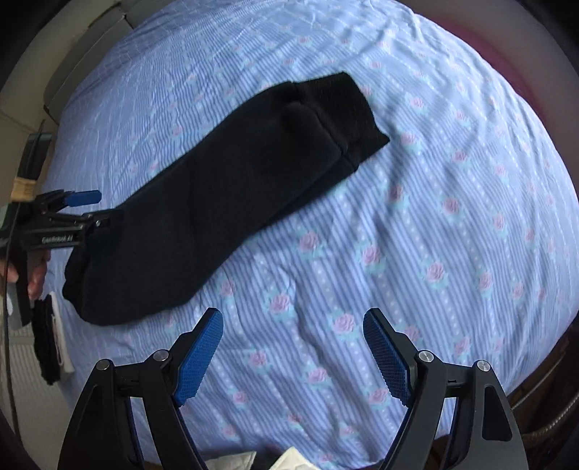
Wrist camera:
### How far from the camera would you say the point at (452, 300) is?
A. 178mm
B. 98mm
A.

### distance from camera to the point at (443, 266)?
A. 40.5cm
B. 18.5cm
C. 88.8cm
B.

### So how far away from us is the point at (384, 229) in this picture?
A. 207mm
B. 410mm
A.

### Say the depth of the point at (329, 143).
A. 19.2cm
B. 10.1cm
A.

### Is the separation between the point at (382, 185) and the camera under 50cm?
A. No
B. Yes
B.

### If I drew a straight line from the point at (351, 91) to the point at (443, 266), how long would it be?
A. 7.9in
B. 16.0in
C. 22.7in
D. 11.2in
A.

